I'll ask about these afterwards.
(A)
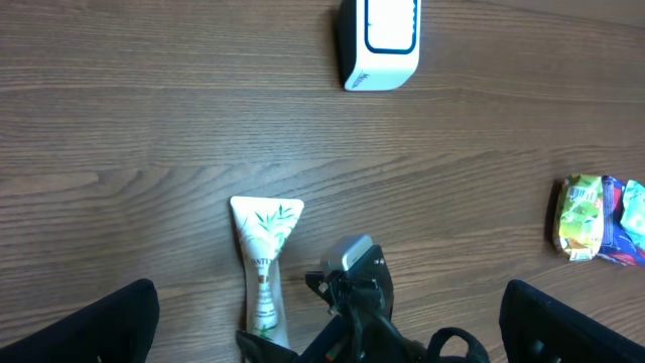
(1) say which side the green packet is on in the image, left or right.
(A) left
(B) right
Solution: B
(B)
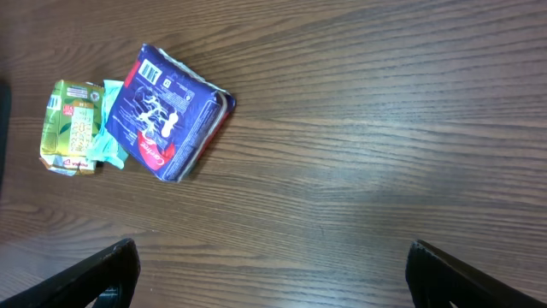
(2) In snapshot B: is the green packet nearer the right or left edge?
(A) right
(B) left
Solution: B
